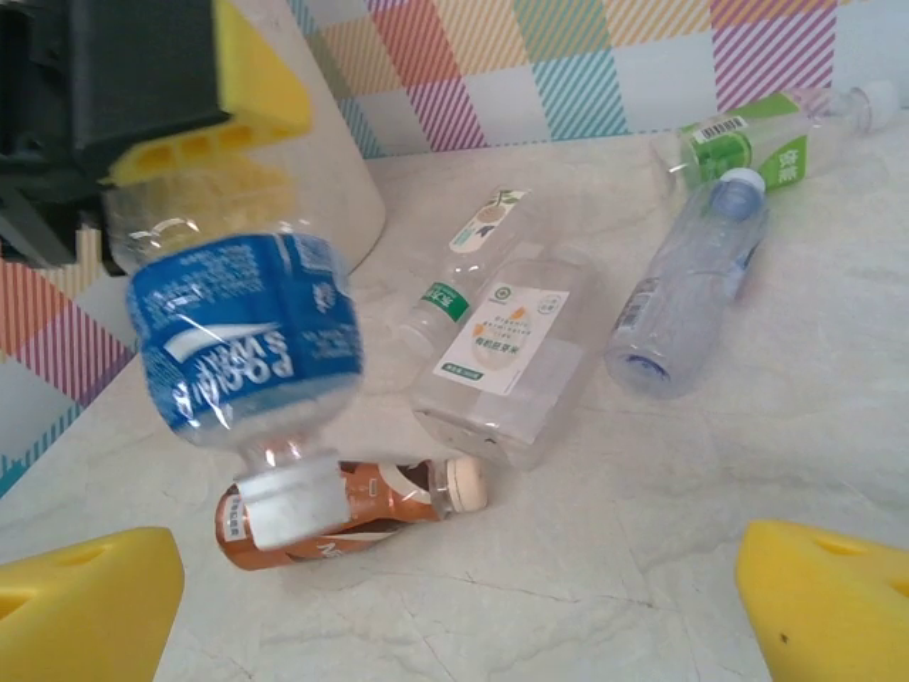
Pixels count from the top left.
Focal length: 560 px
Q: Which vertical line of a 3x3 composition grid lies farther from the pale blue cap at (737, 193): left or right?
A: left
Q: Answer false or true: in the wrist camera view, the gripper is to the left of the held bottle at (243, 348).
A: false
Q: Suppose a person claims the pale blue cap at (737, 193) is closer to the lens than the held bottle at (243, 348). Is that person wrong or right?
A: wrong
Q: Reading the camera's view from left to right, is the gripper reached after the green-labelled bottle at (753, 135)?
A: no
Q: To close the sideways distance to the pale blue cap at (737, 193), should the arm shift right or left as seen by the wrist camera?
A: right
Q: When the held bottle at (243, 348) is pulled away from the green-labelled bottle at (753, 135), which side of the held bottle at (243, 348) goes last, left or right?
A: right
